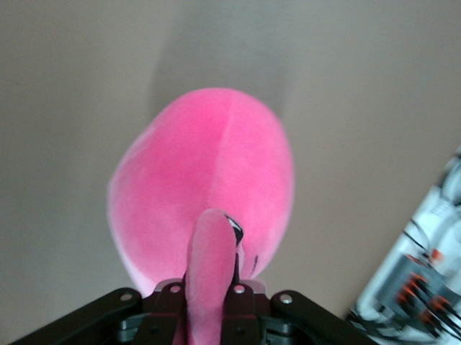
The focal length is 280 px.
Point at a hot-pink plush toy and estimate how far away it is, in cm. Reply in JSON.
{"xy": [209, 168], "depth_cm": 16.4}
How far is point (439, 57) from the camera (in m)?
0.347
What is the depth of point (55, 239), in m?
0.382
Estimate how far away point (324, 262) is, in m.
0.439
